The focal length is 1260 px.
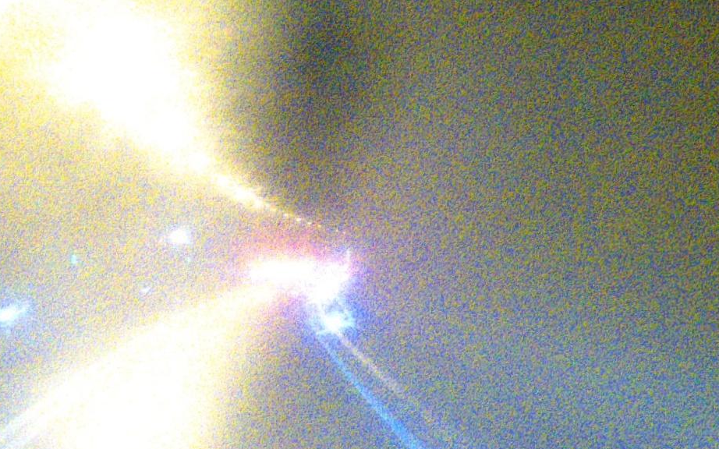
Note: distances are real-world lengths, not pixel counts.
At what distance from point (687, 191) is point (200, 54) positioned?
46.1 ft

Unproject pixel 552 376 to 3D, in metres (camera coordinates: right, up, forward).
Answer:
(1.99, -1.51, 13.33)

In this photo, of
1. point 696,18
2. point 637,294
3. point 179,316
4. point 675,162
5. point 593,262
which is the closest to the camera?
point 696,18

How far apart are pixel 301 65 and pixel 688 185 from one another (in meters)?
14.9

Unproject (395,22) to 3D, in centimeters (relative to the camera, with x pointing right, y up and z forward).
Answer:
(53, 289, 1923)

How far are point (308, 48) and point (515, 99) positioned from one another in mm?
7168

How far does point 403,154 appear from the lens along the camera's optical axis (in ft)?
85.7

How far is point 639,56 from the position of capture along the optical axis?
35.2 feet

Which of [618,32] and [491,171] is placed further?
[491,171]

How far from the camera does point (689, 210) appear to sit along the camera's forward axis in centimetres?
969

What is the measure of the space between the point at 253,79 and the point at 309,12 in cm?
704

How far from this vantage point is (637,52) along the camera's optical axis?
35.2ft

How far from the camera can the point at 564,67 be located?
12.9 m

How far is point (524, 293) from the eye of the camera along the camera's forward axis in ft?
49.1

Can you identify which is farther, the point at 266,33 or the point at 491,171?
the point at 266,33

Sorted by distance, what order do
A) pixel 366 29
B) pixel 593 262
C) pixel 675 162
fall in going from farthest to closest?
pixel 366 29 → pixel 593 262 → pixel 675 162

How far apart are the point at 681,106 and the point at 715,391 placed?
7.52 feet

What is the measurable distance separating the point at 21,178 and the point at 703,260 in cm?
2901

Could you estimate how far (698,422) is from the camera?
911 cm

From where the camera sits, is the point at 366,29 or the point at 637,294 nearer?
the point at 637,294

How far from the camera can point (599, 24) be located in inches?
458

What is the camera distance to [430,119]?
2145 centimetres

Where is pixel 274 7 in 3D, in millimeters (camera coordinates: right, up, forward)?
(-1254, 3029, 18500)
